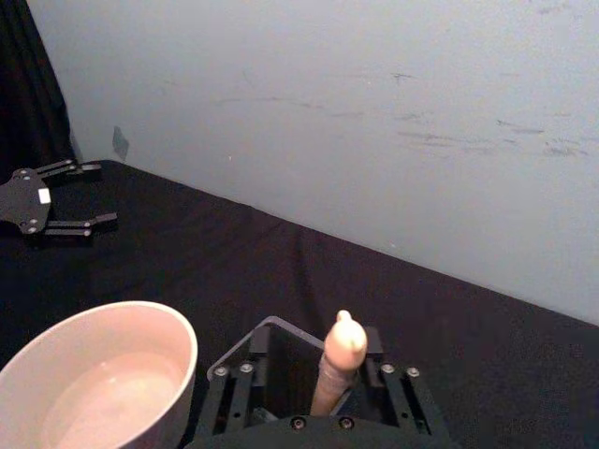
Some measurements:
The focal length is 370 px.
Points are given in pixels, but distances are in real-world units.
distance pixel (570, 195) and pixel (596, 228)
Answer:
1.5 in.
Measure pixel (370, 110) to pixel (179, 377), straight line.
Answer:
13.2 in.
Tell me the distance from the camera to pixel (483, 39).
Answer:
12.9 in.
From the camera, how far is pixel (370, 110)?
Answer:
16.7 in.
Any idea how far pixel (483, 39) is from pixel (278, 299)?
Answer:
12.8 in.
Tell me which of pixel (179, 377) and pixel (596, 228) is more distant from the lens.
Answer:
Pixel (596, 228).
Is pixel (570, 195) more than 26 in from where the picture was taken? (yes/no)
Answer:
No.
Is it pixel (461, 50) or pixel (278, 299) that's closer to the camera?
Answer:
Pixel (461, 50).
